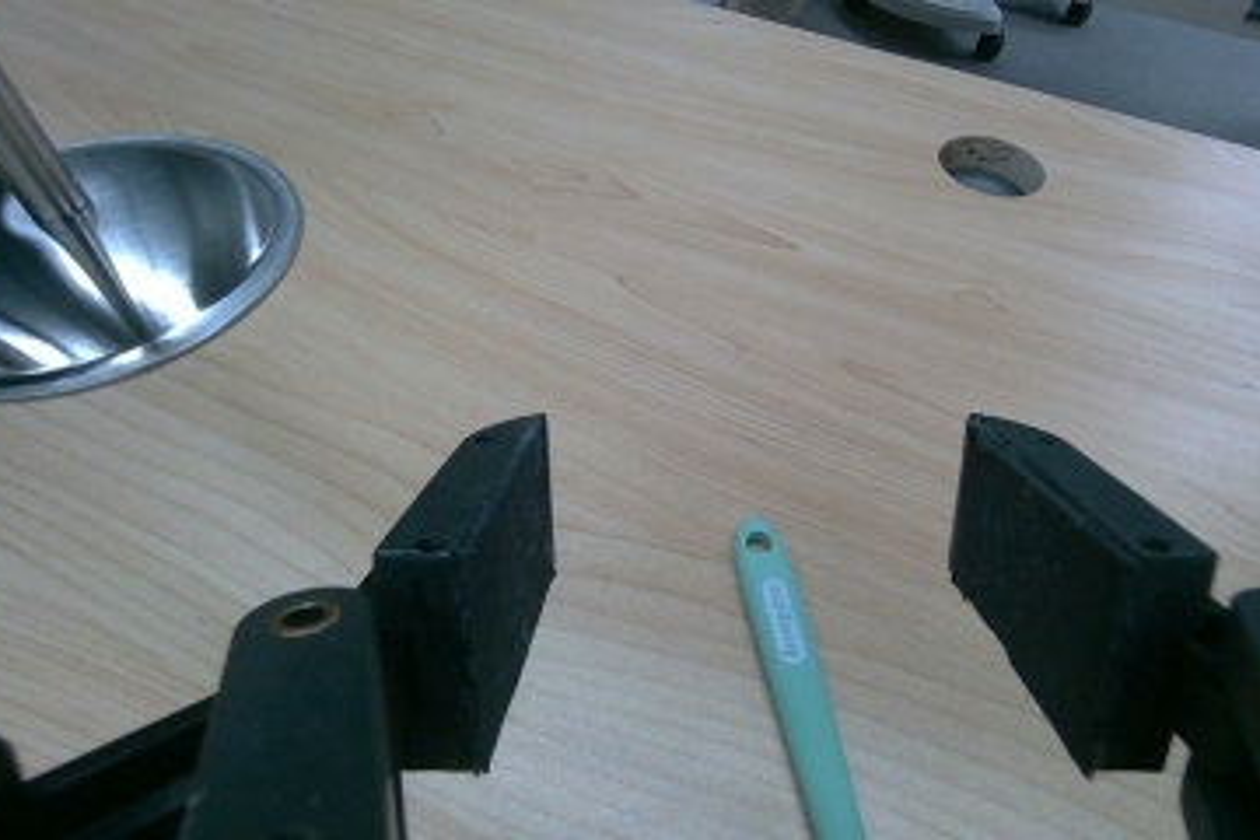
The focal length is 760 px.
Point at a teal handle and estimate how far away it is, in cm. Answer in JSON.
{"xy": [768, 575], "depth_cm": 20.8}
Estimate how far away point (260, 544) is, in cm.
21.2
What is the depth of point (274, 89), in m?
0.359
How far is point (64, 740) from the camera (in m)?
0.177
